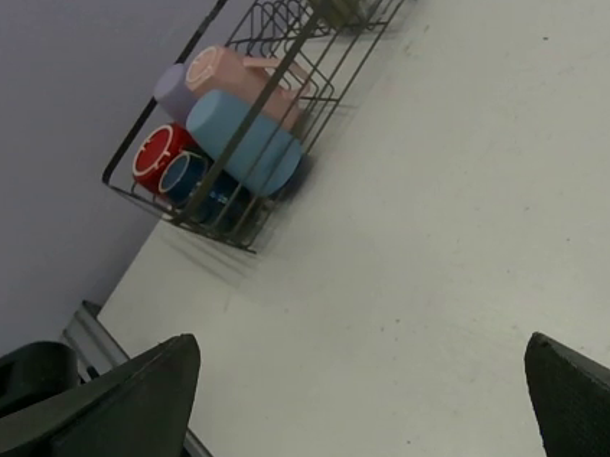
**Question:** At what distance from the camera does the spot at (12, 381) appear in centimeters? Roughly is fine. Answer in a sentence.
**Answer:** The distance from the camera to the spot at (12, 381) is 52 cm.

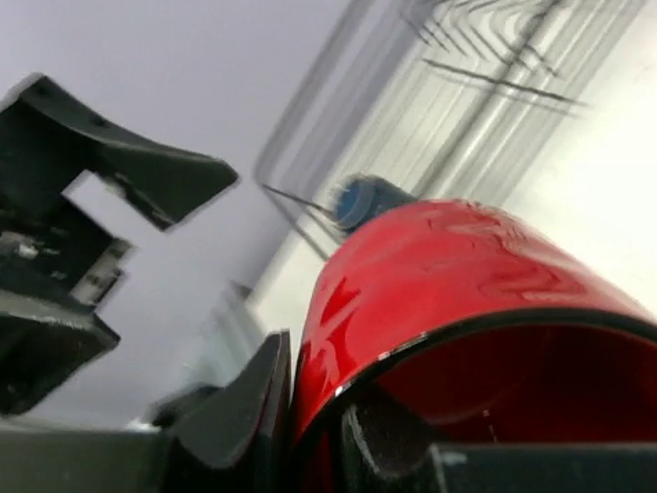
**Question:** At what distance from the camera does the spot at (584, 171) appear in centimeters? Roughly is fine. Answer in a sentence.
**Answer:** The distance from the camera to the spot at (584, 171) is 42 cm.

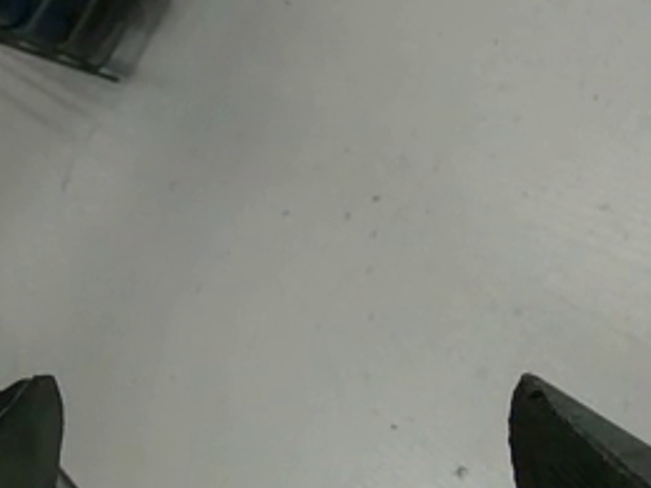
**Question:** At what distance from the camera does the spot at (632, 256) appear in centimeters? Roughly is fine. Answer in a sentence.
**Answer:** The distance from the camera to the spot at (632, 256) is 33 cm.

